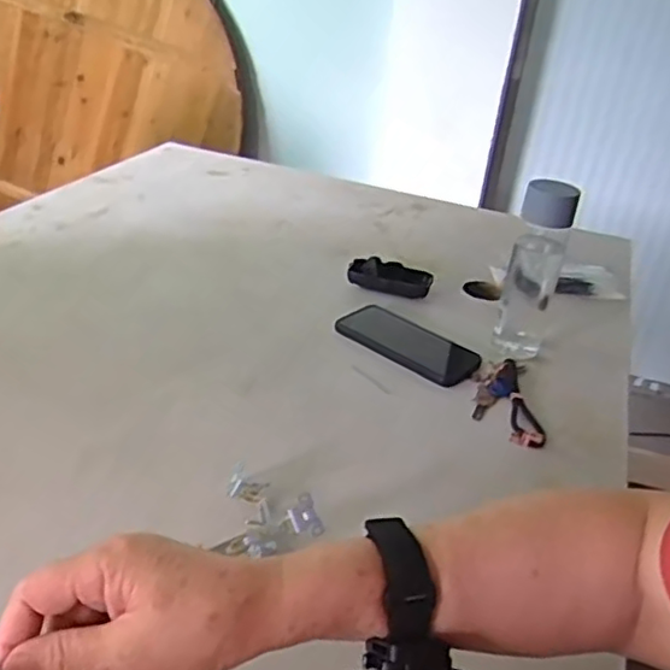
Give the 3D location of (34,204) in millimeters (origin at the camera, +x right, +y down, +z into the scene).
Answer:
(-480, -209, 1141)

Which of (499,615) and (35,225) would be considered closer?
(499,615)

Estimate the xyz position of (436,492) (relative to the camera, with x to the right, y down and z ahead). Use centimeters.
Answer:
(9.4, 14.5, 66.3)

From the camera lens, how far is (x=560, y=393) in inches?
32.26

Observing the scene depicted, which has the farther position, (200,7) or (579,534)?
(200,7)

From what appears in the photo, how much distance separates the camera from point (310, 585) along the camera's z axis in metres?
0.35

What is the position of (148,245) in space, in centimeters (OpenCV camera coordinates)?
(-26.5, -12.8, 101.8)

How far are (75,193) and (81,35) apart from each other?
4.167 feet

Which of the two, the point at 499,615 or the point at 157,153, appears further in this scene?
the point at 157,153

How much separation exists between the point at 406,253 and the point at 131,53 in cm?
154.9

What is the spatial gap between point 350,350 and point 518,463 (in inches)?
9.71

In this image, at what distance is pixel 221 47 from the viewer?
7.170ft

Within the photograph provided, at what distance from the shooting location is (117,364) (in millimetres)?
741

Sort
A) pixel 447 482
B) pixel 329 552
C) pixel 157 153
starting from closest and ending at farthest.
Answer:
pixel 329 552
pixel 447 482
pixel 157 153

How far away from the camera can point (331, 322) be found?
89.6 centimetres

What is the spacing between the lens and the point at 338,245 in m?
1.16

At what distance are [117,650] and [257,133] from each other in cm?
217.5

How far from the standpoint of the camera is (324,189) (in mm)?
1361

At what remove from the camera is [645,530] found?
39.9 cm

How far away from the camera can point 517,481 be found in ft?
2.24

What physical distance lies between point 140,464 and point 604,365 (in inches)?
22.34

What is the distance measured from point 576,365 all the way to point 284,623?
631 mm

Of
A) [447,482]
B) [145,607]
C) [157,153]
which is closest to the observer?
[145,607]
